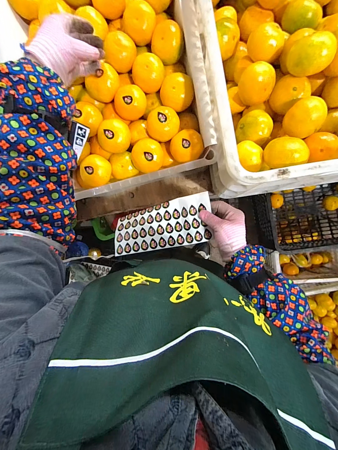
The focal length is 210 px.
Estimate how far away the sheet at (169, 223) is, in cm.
46.4
